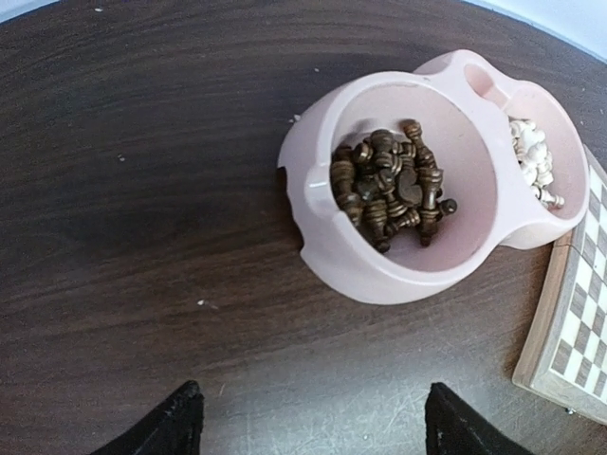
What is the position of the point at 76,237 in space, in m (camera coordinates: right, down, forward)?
(-0.155, 0.001, 0.171)

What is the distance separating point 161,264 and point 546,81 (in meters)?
0.473

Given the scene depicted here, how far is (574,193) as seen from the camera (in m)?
0.232

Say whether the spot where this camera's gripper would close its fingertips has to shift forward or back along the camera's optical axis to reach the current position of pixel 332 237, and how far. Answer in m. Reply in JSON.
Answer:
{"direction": "forward", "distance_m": 0.073}

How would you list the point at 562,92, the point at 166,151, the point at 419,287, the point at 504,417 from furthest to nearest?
1. the point at 562,92
2. the point at 504,417
3. the point at 166,151
4. the point at 419,287

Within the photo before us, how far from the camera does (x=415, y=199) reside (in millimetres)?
196

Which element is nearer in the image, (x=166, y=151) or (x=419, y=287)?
(x=419, y=287)

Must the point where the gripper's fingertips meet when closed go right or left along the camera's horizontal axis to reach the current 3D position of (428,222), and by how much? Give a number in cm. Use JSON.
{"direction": "right", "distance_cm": 7.7}

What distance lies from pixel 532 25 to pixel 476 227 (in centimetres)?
40.3

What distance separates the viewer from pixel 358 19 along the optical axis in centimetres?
24.3

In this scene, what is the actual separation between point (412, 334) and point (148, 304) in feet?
0.597

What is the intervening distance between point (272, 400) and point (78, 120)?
239 millimetres

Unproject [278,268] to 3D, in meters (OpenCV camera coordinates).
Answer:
(-0.021, 0.020, 0.201)

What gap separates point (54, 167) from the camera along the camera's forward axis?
171 millimetres

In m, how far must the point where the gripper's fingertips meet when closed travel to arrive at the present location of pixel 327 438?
0.136

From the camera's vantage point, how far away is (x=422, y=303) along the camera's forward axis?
0.223 meters

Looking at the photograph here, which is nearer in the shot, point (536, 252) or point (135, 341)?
point (135, 341)

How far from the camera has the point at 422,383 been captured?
21.6 centimetres

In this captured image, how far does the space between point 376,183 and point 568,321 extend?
0.242 meters

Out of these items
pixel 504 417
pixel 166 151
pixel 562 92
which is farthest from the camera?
pixel 562 92

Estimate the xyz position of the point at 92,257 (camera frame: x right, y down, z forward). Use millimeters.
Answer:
(-142, 13, 173)

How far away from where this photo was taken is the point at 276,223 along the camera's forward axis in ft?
0.670

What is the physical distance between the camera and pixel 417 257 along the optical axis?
0.212 metres

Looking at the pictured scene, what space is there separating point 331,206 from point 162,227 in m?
0.107

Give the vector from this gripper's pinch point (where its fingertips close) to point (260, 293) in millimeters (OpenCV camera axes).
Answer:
(-34, -17, 104)

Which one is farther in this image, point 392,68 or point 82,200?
point 392,68

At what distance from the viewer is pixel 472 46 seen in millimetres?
275
